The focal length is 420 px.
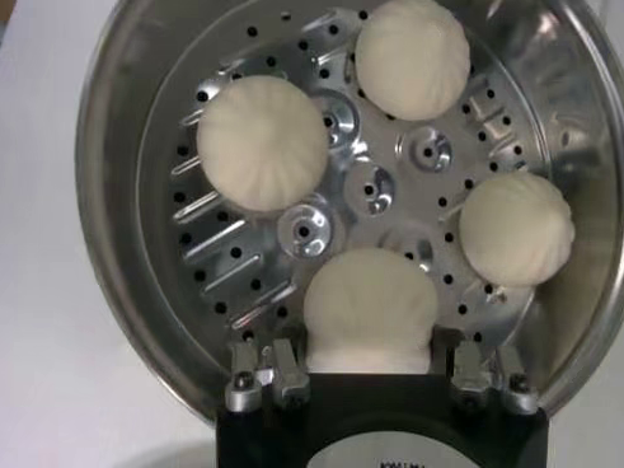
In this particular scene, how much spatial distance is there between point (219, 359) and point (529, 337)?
0.199m

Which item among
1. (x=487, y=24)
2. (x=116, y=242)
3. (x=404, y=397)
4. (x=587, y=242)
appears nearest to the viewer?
(x=404, y=397)

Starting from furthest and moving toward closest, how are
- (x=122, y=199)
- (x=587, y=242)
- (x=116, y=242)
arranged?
(x=587, y=242)
(x=122, y=199)
(x=116, y=242)

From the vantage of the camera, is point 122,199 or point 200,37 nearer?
point 122,199

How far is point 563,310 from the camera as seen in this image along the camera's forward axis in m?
0.246

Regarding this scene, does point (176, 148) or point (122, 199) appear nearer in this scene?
point (122, 199)

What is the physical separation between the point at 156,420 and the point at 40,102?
30.4 centimetres

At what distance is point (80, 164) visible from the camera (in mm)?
182

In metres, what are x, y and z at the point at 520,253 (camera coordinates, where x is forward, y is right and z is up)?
(0.248, 0.129, -0.012)

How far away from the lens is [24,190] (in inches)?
15.22

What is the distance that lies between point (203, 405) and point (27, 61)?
1.239 ft

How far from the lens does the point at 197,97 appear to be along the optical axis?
263mm

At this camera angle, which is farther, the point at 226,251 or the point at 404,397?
the point at 226,251

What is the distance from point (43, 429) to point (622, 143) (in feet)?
1.578

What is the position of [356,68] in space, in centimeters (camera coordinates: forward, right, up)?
(27.1, 2.9, 10.9)

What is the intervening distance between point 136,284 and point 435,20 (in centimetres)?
21.9

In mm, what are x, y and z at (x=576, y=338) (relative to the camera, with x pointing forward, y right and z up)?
(222, 150, -59)

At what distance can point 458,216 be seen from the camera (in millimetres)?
279

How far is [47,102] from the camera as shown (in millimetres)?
396

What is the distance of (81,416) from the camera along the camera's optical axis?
0.374 meters

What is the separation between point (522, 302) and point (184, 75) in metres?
0.266

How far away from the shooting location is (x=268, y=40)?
27.2cm

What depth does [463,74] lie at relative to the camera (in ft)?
0.830
